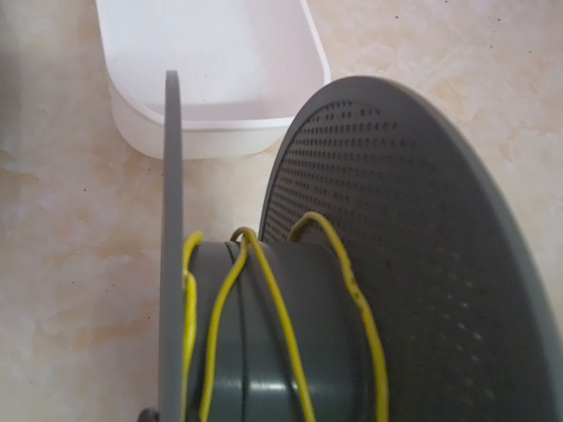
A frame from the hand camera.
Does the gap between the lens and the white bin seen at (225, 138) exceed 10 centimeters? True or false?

true

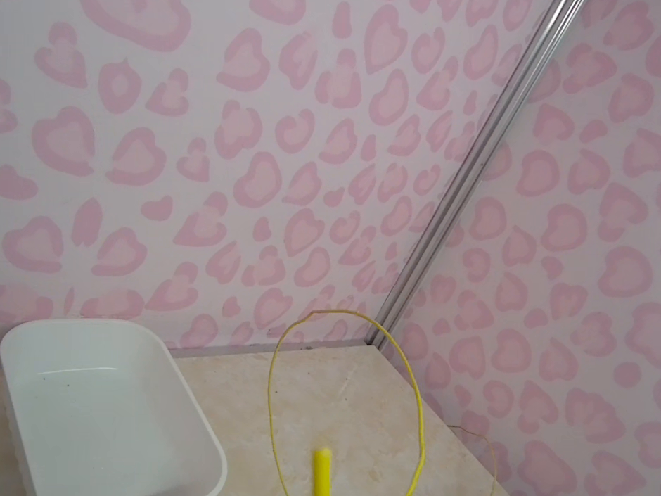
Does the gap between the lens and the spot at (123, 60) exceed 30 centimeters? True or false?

true

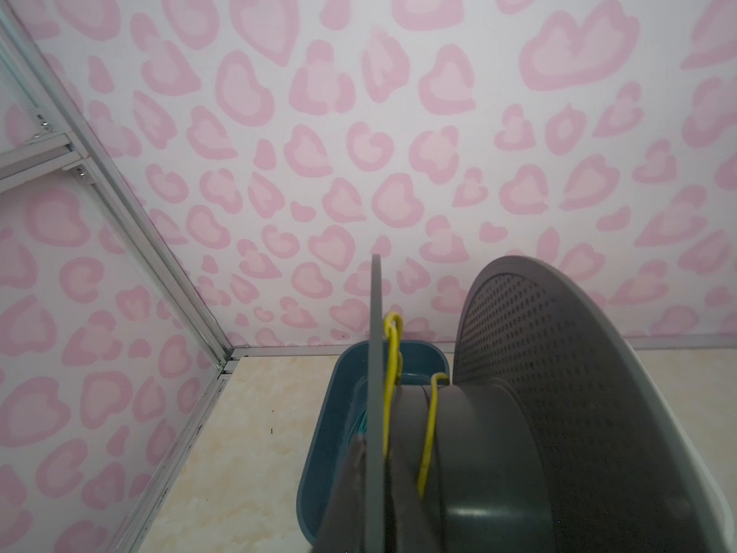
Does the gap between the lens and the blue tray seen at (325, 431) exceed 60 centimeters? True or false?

false

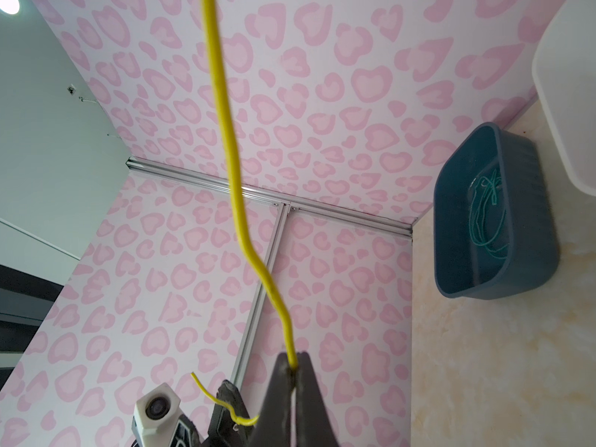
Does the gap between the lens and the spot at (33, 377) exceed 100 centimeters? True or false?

false

